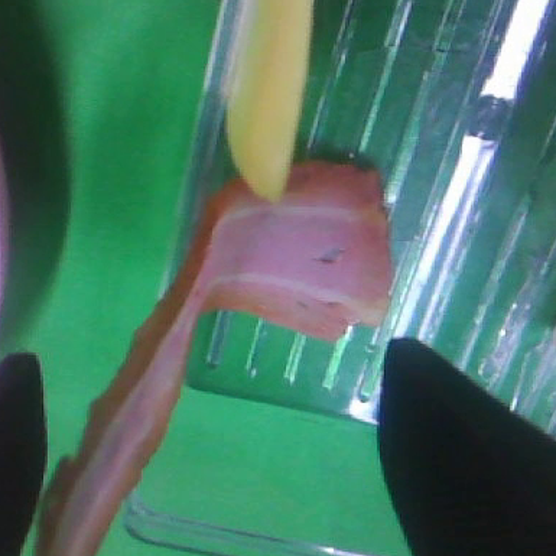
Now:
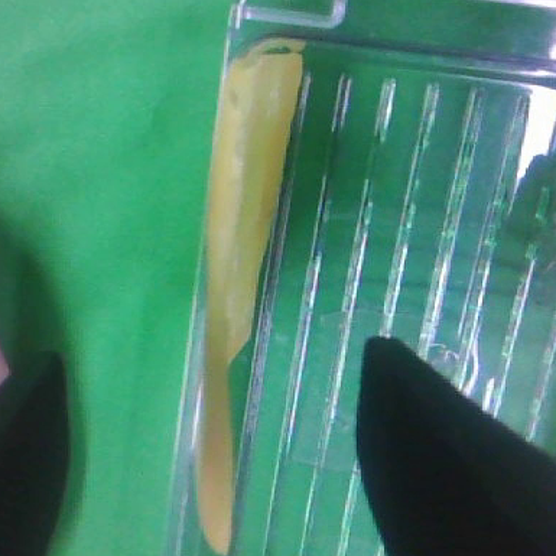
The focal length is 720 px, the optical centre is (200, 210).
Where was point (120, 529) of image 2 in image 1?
[105, 300]
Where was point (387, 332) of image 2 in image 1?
[434, 76]
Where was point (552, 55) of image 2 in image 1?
out of view
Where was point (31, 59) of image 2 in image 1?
out of view
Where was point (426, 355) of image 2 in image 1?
[475, 106]
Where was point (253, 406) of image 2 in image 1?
hidden
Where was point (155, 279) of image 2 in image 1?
out of view
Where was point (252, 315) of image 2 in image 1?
hidden
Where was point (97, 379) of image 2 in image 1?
[86, 122]
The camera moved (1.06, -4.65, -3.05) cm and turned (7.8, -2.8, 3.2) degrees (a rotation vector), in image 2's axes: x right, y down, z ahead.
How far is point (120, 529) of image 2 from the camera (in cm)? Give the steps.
In image 1: (105, 300)
Lens distortion: small
With the camera's turn undone = (105, 300) rotated by (-7.8, 2.8, -3.2) degrees = (147, 406)
Shift in y = 406 - 529 = -123 px
Pixels from centre = 406 - 210 = 196 px
Depth = (focal length * move down - pixels from centre * move ahead) / shift = (720 * (-4.65) - 196 * (-3.05)) / (-123) = (-3348 - (-597.8)) / (-123) = -2750.2 / (-123) = 22.4 cm
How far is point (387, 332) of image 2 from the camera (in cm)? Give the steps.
In image 1: (434, 76)
Lens distortion: small
With the camera's turn undone = (434, 76) rotated by (-7.8, 2.8, -3.2) degrees = (464, 160)
Shift in y = 160 - 332 = -172 px
Pixels from centre = 160 - 210 = -50 px
Depth = (focal length * move down - pixels from centre * move ahead) / shift = (720 * (-4.65) - (-50) * (-3.05)) / (-172) = (-3348 - 152.5) / (-172) = -3500.5 / (-172) = 20.4 cm
